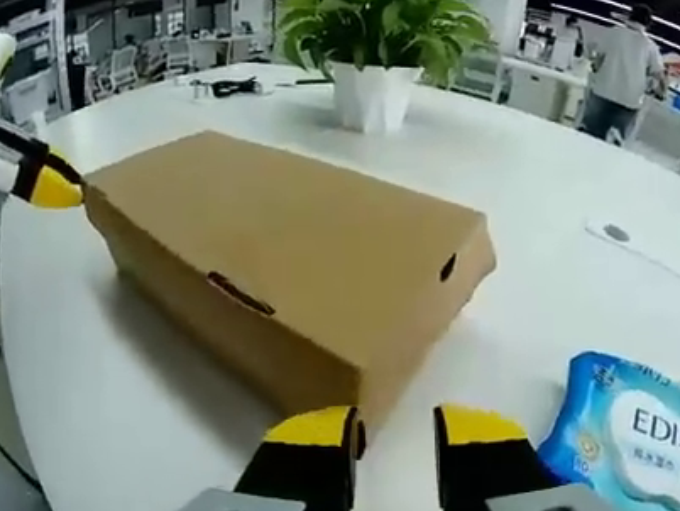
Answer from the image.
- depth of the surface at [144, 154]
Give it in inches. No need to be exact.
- Roughly 11 in
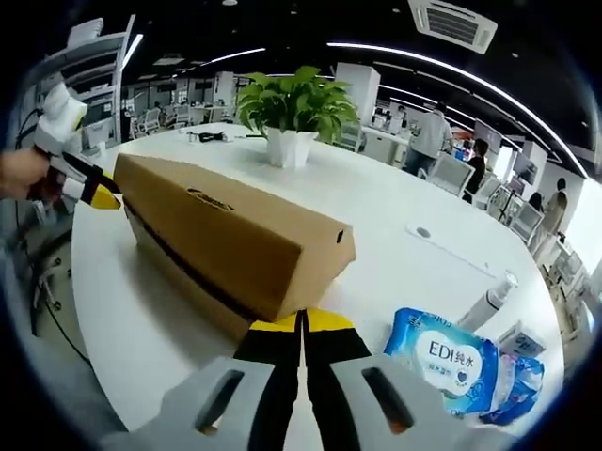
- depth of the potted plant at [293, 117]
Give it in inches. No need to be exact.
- Roughly 20 in
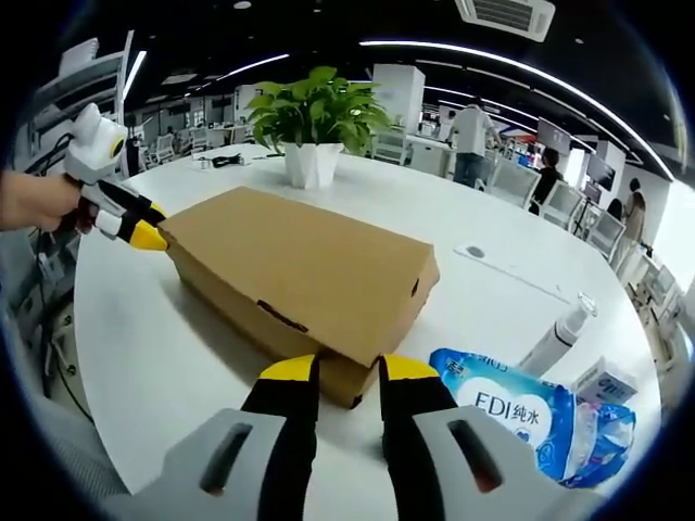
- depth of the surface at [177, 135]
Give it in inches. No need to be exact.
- Roughly 160 in
